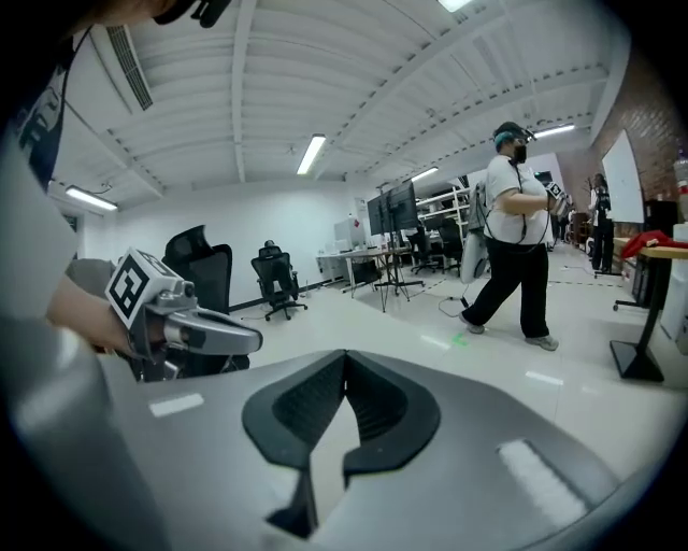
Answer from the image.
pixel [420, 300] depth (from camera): 2.0 m.
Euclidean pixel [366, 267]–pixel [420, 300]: 1.6 m.
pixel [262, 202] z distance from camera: 3.1 m.
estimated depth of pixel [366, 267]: 3.4 m.
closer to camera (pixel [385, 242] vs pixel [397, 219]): Pixel [385, 242].
